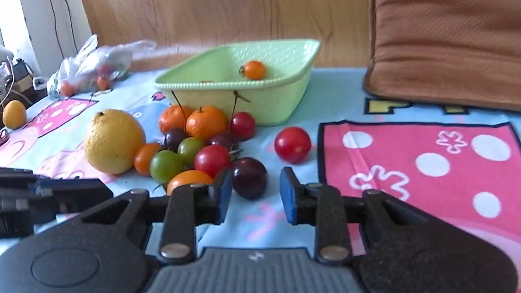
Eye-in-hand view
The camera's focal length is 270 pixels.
Q: To slide the cartoon-print cloth near x=423, y=152 away from the centre of the photo, which side of it should you push on, left or right?
A: left
B: right
A: A
Q: If only the left half of the picture were blacked out, would the cartoon-print cloth near x=423, y=152 be mostly blacked out too?
A: no
B: yes
A: A
